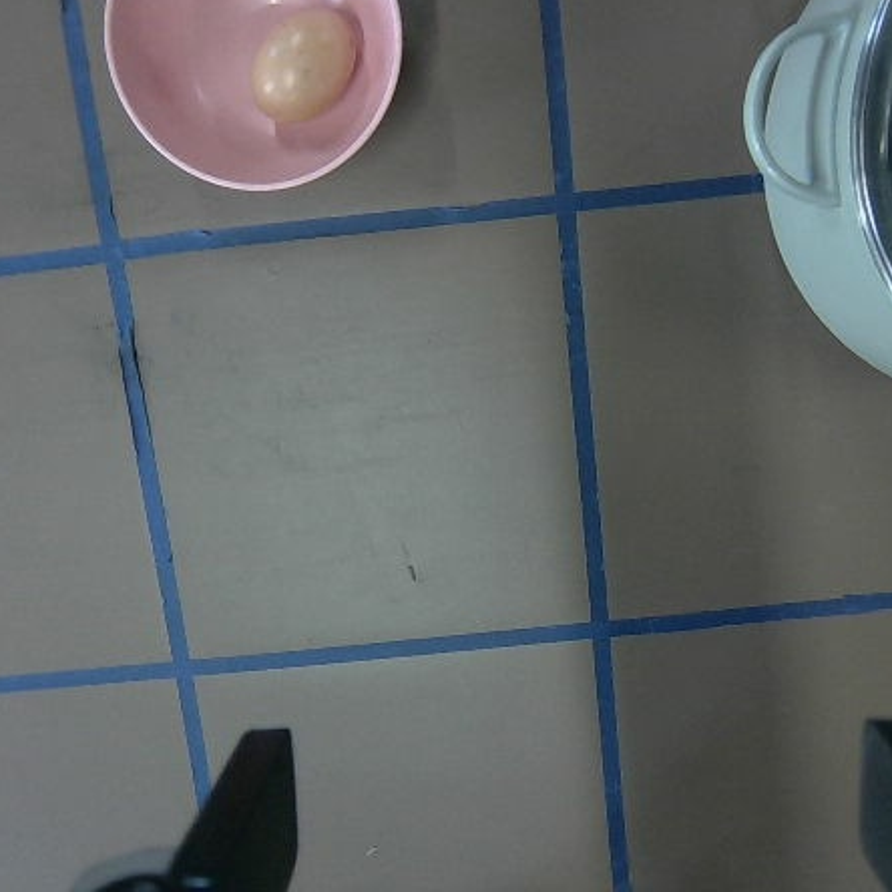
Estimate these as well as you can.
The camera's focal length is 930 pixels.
**What depth would a depth sensor at the camera report for the pink bowl at <181, 109>? Give it in cm.**
44.8 centimeters

**In this image, how far are the gripper's fingertips from the tan egg at <306, 65>? Give it in cm.**
36.5 centimeters

**From the gripper's perspective, how far above or below its aim is the pink bowl at <181, 109>? Give it in cm.**
up by 17.3 centimeters

**I need to line up with the pink bowl at <181, 109>. How far sideways? Give it in cm.**
left by 16.5 centimeters

